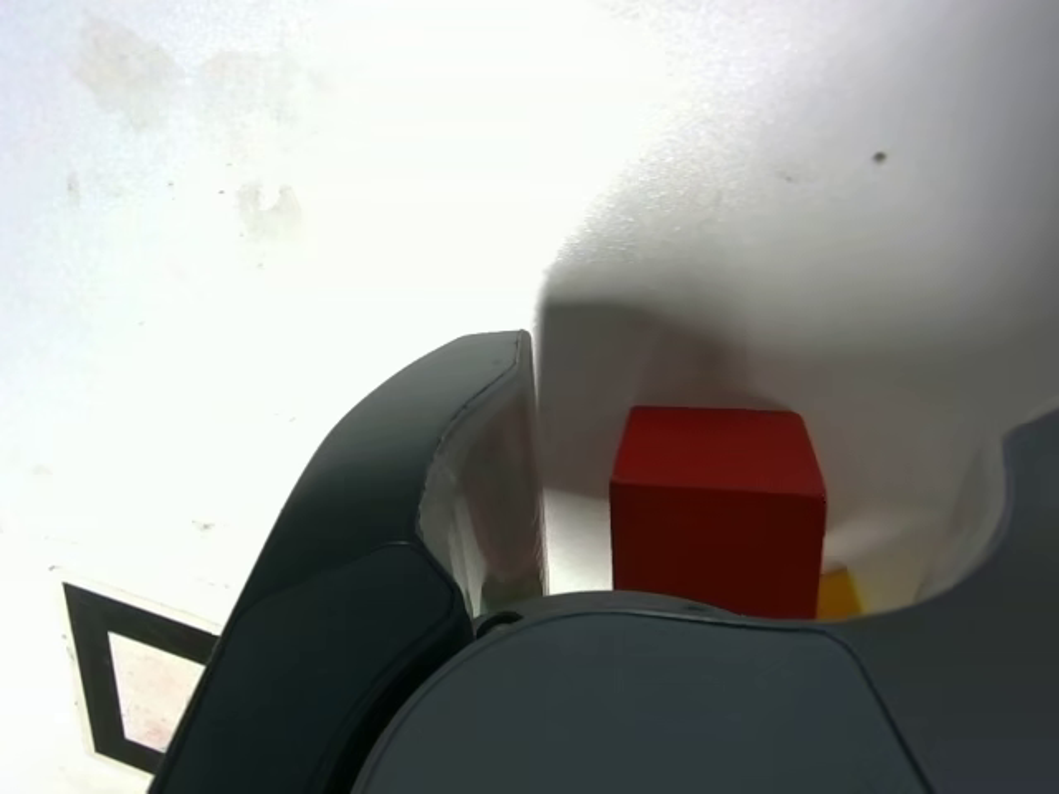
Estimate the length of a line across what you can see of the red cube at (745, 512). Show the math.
Real size ~ 3.7 cm
Endpoints: (612, 507), (825, 516)
Size in pixels = sqrt((825 - 612)**2 + (516 - 507)**2) = 213 px
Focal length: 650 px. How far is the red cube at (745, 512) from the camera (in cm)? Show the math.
Distance = focal length * real size / size in pixels = 650 * 3.7 / 213 = 11.3 cm
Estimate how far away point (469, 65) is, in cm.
14.0
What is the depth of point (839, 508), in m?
0.155
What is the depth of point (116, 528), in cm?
22.8
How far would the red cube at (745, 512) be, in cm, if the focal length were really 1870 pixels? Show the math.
Distance = focal length * real size / size in pixels = 1870 * 3.7 / 213 = 32.5 cm
